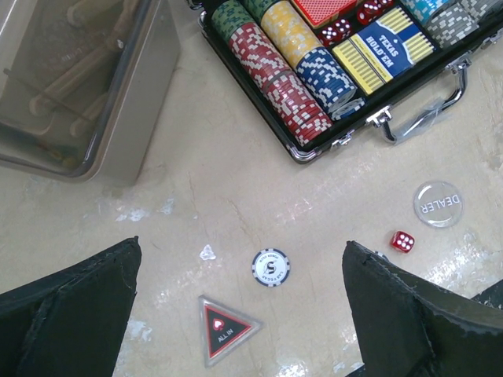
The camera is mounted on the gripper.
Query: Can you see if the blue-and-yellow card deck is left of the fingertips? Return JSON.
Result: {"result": false}
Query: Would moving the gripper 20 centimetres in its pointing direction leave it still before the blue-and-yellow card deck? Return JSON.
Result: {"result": true}
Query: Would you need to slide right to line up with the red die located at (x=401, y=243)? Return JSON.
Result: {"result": true}
